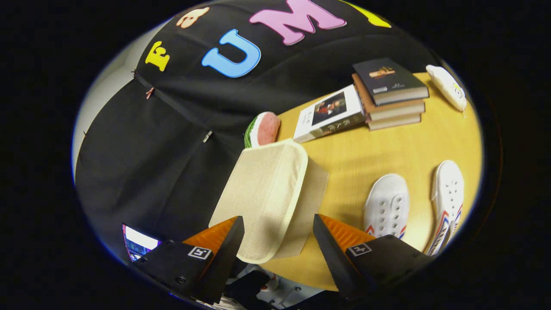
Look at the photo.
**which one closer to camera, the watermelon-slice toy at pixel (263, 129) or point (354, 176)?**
Pretty sure it's point (354, 176).

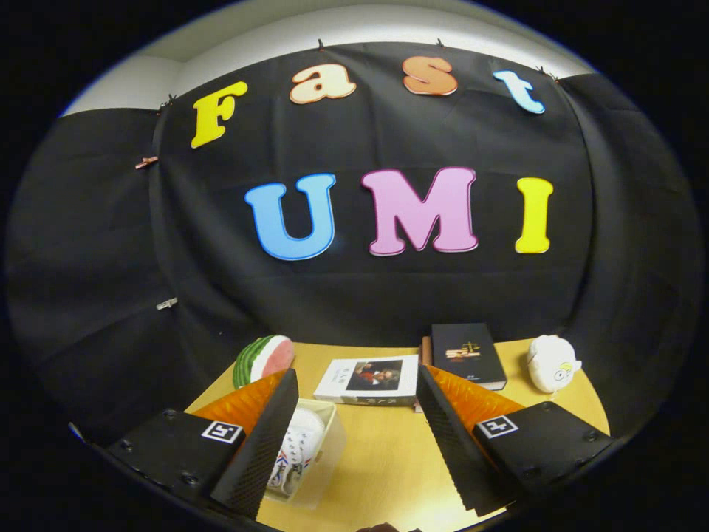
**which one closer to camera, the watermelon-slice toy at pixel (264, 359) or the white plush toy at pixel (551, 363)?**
Pretty sure it's the white plush toy.

